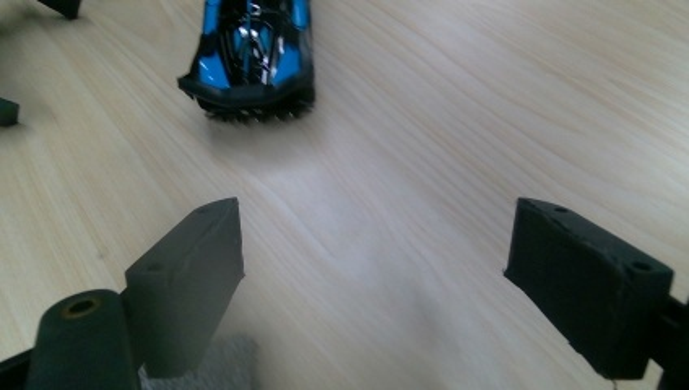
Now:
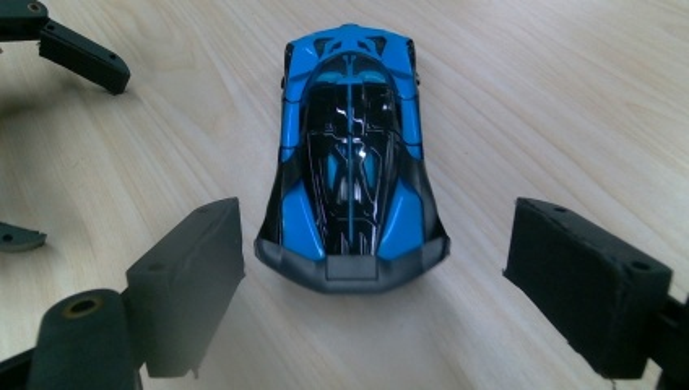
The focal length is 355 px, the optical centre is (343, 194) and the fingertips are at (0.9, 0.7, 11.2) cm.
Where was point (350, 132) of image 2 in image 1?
[250, 12]
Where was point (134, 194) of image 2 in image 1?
[90, 86]
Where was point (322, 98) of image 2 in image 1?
out of view
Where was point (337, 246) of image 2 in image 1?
[238, 81]
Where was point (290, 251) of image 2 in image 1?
[204, 84]
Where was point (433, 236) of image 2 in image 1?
[305, 67]
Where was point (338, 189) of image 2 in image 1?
[240, 50]
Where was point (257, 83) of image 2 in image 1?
[189, 5]
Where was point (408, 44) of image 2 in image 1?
out of view
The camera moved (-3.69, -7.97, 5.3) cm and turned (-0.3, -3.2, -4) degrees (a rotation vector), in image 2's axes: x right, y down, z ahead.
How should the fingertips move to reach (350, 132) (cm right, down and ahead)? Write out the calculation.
Same point in image 1: (250, 12)
Lens distortion: small
With the camera's turn undone = (250, 12) rotated by (0.3, 3.2, 4) degrees = (283, 7)
Disparity in y = 7 - 132 = -125 px
Pixels from centre = 7 - 194 = -187 px
Depth = (focal length · move down - pixels from centre · move ahead) / disparity = (355 · (-7.97) - (-187) · 5.3) / (-125) = (-2829.35 - (-991.1)) / (-125) = -1838.25 / (-125) = 14.7 cm
Right of the camera = (x - centre x) · depth / focal length = (350 - 343) · 14.7 / 355 = 0.3 cm
Down from the camera = (y - centre y) · depth / focal length = (132 - 194) · 14.7 / 355 = -2.6 cm
From the fingertips = (right, down, depth) - fingertips = (0.3, -2.6, 14.7) - (0.9, 0.7, 11.2) = (-0.6, -3.3, 3.5) cm
Would closing now pinch that exact spot? no
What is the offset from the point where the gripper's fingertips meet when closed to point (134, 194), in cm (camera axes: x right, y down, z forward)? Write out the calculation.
Same point in image 1: (90, 86)
Lens distortion: small
With the camera's turn undone = (90, 86) rotated by (0.3, 3.2, 4) degrees = (126, 72)
Disparity in y = 72 - 194 = -122 px
Pixels from centre = 72 - 194 = -122 px
Depth = (focal length · move down - pixels from centre · move ahead) / disparity = (355 · (-7.97) - (-122) · 5.3) / (-122) = (-2829.35 - (-646.6)) / (-122) = -2182.75 / (-122) = 17.9 cm
Right of the camera ≈ -10.7 cm
Down from the camera ≈ 0.0 cm
From the fingertips = (right, down, depth) - fingertips = (-10.7, 0.0, 17.9) - (0.9, 0.7, 11.2) = (-11.6, -0.7, 6.7) cm
Would closing now pinch that exact spot? no
